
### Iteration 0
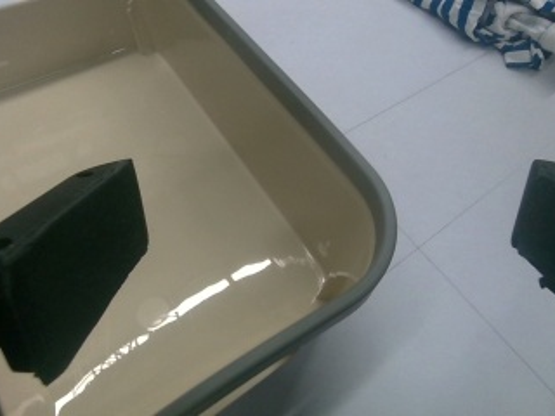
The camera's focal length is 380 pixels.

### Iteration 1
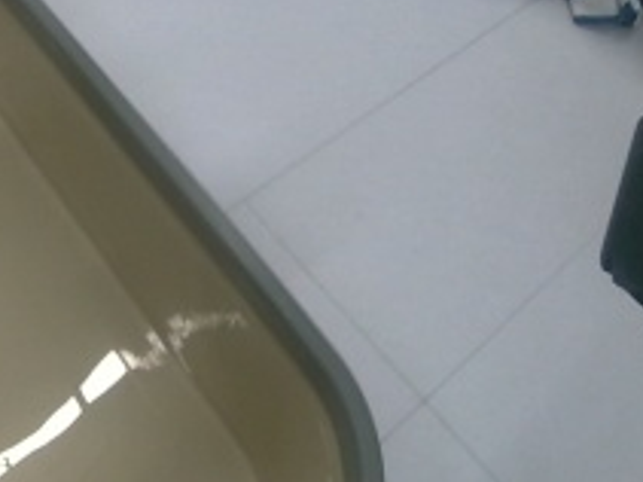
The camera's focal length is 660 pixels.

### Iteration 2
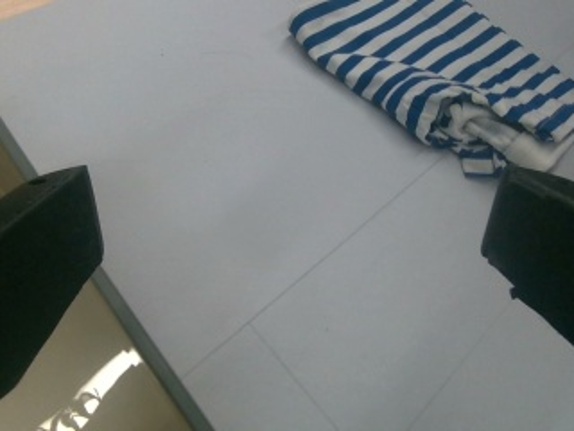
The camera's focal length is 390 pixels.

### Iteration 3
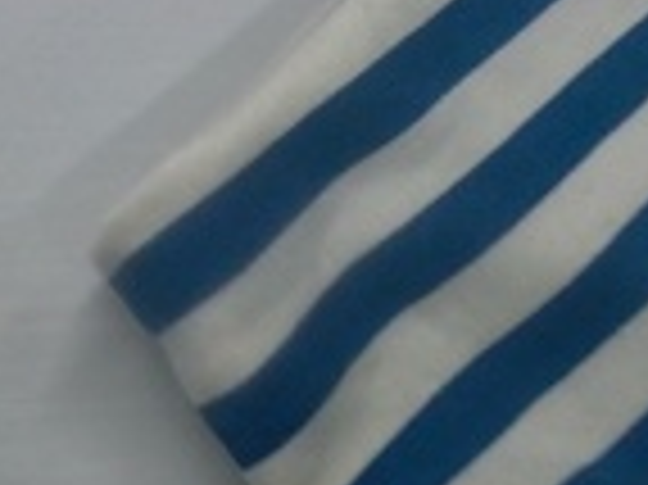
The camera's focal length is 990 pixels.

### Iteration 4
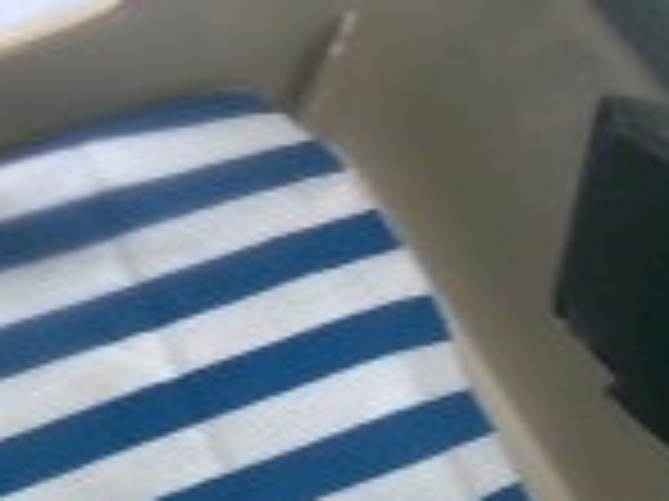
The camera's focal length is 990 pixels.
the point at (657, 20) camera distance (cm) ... 16.2
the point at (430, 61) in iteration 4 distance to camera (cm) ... 19.9
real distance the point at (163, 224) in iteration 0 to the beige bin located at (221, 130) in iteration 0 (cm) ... 7.3
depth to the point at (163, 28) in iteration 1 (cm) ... 26.8
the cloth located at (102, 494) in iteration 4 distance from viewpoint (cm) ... 16.4
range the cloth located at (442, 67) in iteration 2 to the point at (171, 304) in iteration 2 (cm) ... 26.2
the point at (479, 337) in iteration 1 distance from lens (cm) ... 23.6
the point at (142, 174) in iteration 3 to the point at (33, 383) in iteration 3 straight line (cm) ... 3.4
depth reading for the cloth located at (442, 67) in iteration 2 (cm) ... 30.5
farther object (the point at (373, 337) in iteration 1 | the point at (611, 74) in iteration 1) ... point at (611, 74) in iteration 1
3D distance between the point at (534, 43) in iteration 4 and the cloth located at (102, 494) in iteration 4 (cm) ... 10.6
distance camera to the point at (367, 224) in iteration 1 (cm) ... 24.7
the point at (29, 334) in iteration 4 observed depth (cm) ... 16.8
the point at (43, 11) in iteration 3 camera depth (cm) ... 14.9
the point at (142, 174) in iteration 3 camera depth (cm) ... 13.9
